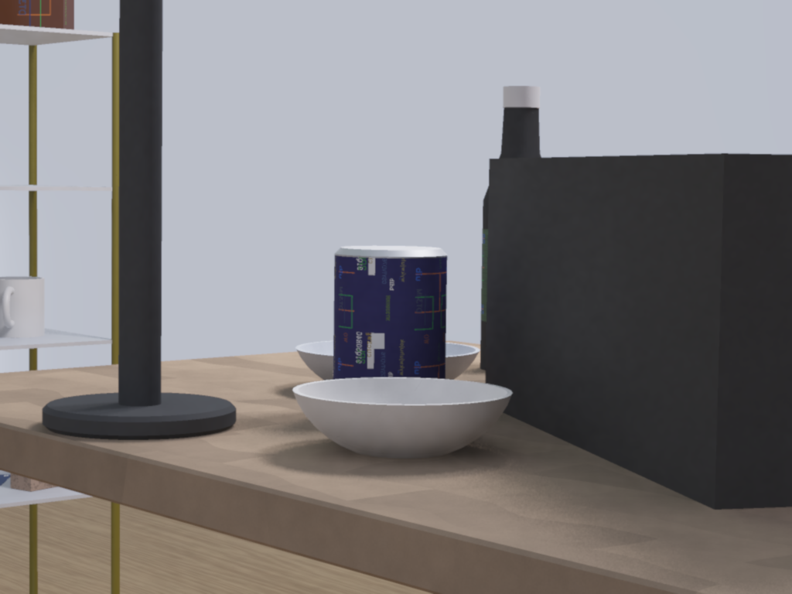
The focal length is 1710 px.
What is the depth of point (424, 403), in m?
1.032
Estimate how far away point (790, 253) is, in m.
0.818
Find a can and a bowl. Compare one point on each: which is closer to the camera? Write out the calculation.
Can: at (390, 312), depth ≈ 108.9 cm
Bowl: at (402, 421), depth ≈ 92.2 cm
Depths: 92.2 < 108.9
Answer: bowl
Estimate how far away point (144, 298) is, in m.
1.044
